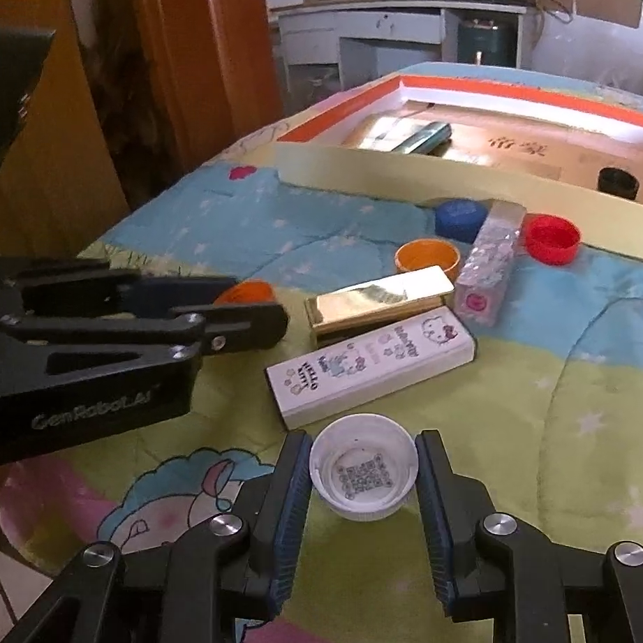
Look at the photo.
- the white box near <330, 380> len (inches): 3.0
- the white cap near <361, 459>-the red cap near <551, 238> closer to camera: white cap
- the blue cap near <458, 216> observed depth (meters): 0.222
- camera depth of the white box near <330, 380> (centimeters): 15.2
